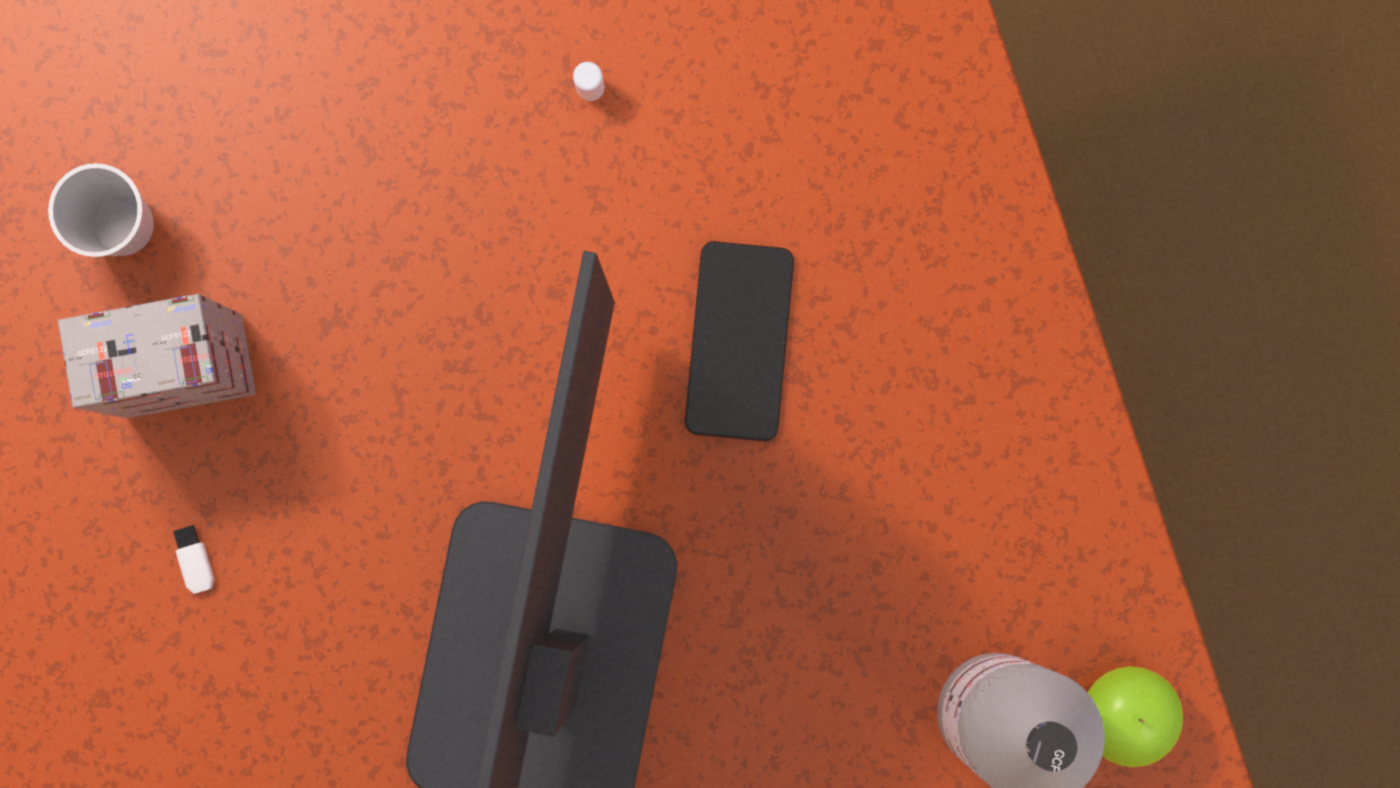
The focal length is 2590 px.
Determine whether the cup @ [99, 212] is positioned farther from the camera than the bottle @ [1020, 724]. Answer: Yes.
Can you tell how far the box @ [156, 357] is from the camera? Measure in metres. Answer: 1.77 m.
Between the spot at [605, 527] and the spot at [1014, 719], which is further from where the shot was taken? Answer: The spot at [605, 527].
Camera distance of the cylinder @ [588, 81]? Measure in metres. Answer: 1.90 m.
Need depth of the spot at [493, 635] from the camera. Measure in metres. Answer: 1.92 m.
